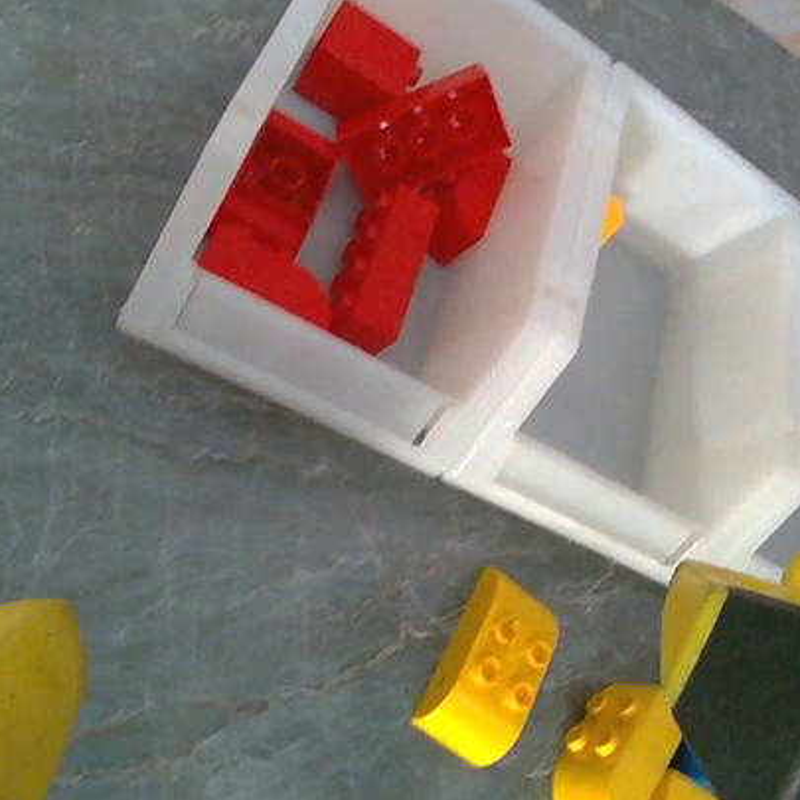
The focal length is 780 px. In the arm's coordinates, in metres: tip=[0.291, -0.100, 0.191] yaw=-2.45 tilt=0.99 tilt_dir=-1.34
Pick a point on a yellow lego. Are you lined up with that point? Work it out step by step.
Yellow lego: pixel (488, 666)
Where the gripper would land, going straight down: (135, 656)
Gap right in the image ≈ 0.115 m
Gap up in the image ≈ -0.004 m
Image right, in the arm's axes = (cos(yaw), sin(yaw)) = (cos(-2.45), sin(-2.45)) = (-0.770, -0.638)
Image up, in the arm's axes = (-sin(yaw), cos(yaw)) = (0.638, -0.770)
Move = gap right × image right + gap up × image up = 0.115 × (-0.770, -0.638) + (-0.004) × (0.638, -0.770) = (-0.091, -0.070) m
Goal = tip + move = (0.291, -0.100) + (-0.091, -0.070) = (0.200, -0.170) m
Length of the move = √((-0.091)² + (-0.070)²) = 0.115 m
Lined up (within 0.02 m)? 0.115 ≥ 0.02, so no
